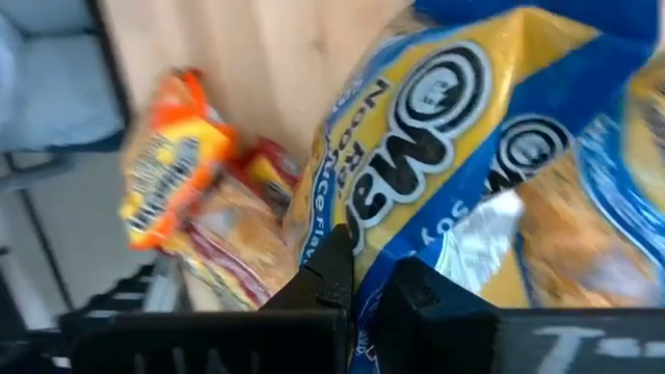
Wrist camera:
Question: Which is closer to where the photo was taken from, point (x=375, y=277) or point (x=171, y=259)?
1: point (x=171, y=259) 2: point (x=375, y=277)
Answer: 2: point (x=375, y=277)

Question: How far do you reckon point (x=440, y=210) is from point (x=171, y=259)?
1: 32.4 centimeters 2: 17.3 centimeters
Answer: 1: 32.4 centimeters

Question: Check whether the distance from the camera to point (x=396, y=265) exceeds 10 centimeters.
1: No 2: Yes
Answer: 1: No

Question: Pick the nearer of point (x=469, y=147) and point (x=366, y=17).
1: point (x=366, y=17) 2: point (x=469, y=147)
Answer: 2: point (x=469, y=147)

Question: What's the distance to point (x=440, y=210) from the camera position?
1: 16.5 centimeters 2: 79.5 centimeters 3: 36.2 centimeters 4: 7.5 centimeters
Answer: 4: 7.5 centimeters

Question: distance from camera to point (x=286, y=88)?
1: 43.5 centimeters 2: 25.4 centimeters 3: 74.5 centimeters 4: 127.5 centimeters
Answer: 2: 25.4 centimeters

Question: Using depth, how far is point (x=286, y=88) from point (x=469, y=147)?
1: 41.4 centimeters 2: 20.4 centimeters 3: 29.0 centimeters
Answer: 2: 20.4 centimeters

